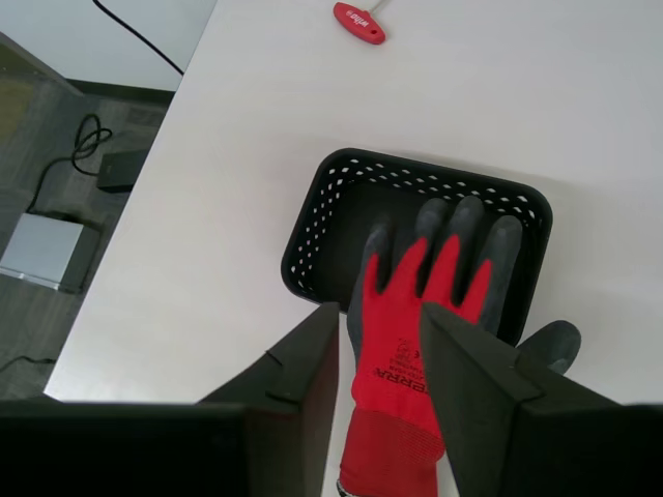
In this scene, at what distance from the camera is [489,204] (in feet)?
1.093

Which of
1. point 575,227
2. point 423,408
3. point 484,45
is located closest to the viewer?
point 423,408

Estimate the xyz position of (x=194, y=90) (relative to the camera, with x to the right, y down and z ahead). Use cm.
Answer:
(-16.0, -18.2, 46.9)

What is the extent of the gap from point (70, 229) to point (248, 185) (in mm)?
1255

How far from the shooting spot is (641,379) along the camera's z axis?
0.289m

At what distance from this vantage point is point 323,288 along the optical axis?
36.7 centimetres

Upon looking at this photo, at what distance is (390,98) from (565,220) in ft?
0.646

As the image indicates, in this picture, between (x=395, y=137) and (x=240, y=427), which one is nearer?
(x=240, y=427)

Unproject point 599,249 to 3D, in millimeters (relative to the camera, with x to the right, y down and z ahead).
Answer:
(211, 1, 320)

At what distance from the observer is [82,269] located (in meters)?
1.393

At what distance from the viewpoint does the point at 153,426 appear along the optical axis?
0.034 meters

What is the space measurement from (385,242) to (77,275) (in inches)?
55.98

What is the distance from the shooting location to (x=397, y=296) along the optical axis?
0.280 metres

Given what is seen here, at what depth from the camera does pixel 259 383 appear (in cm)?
6.2

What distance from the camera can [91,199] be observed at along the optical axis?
1.468m

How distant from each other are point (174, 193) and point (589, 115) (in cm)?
40.8

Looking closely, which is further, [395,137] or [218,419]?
[395,137]

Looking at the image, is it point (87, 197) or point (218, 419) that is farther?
point (87, 197)

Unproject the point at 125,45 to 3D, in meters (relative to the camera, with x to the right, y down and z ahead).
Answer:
(-0.620, -0.609, 1.208)

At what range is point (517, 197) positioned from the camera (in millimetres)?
306

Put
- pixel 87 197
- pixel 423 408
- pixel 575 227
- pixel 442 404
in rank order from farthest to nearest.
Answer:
1. pixel 87 197
2. pixel 575 227
3. pixel 423 408
4. pixel 442 404

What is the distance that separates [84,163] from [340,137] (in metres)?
1.485

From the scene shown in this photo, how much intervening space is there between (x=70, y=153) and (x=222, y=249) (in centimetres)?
151.2
